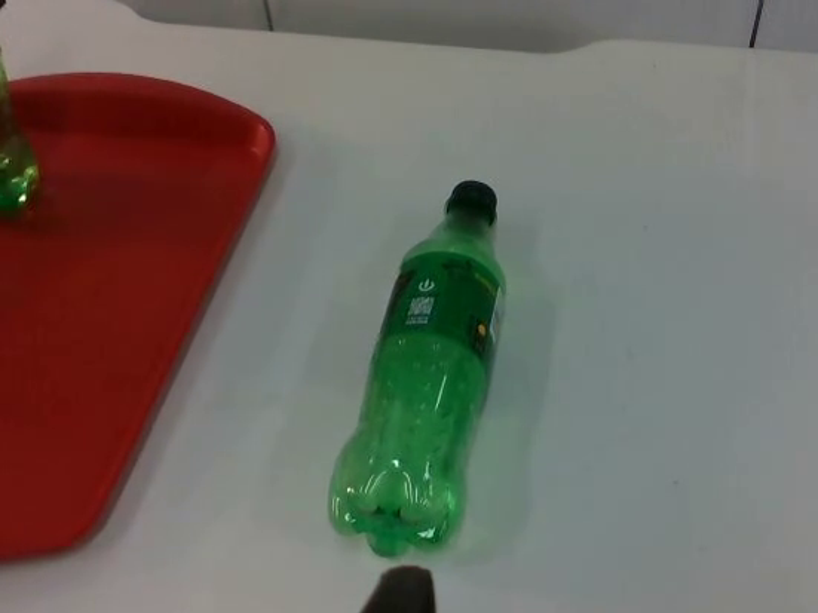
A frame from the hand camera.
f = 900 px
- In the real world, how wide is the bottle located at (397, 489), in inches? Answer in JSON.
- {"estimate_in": 2.4}
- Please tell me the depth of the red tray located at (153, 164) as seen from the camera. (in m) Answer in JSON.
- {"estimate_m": 0.637}
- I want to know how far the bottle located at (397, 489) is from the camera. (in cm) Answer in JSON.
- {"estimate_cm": 40.9}
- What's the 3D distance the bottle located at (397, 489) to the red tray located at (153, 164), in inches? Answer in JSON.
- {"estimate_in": 14.1}
